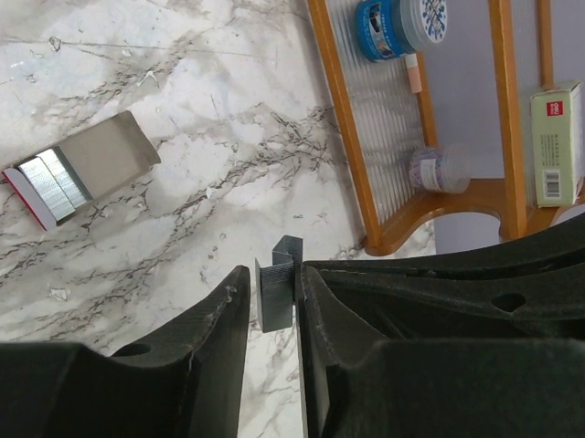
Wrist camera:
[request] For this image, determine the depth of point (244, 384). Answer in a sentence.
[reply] The depth is 34.2 cm.
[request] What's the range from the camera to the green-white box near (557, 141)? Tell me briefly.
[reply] Maybe 36.8 cm.
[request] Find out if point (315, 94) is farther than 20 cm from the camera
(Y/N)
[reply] Y
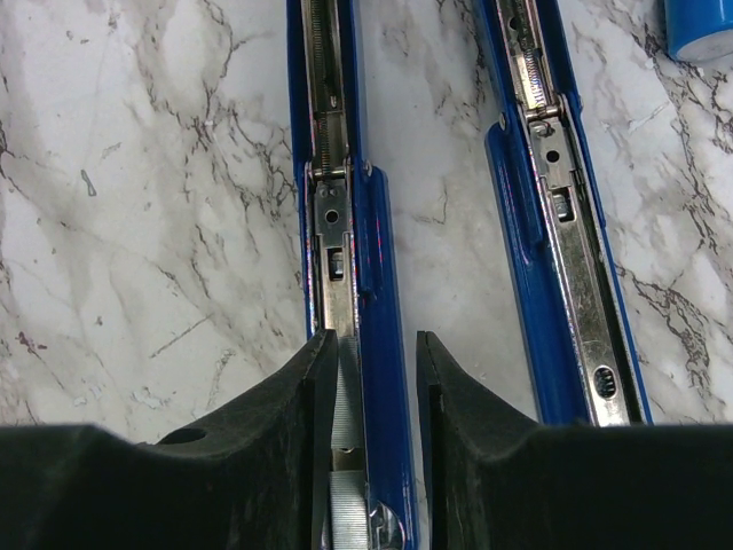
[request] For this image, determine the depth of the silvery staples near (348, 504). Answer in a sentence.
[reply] The depth is 15.3 cm.
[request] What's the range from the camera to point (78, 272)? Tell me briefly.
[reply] Maybe 21.1 cm.
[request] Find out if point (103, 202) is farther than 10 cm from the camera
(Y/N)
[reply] Y
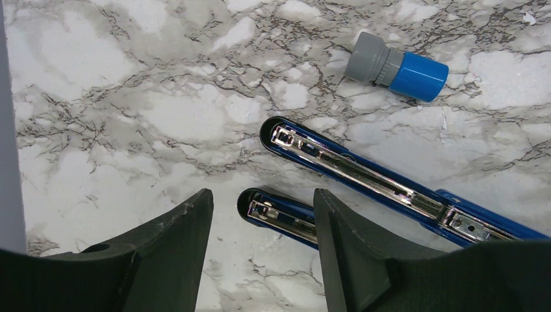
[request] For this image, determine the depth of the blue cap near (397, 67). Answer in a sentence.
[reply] The depth is 18.8 cm.
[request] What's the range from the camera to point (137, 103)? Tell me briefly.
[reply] Maybe 25.8 cm.
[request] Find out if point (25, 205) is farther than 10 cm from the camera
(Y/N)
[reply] Y
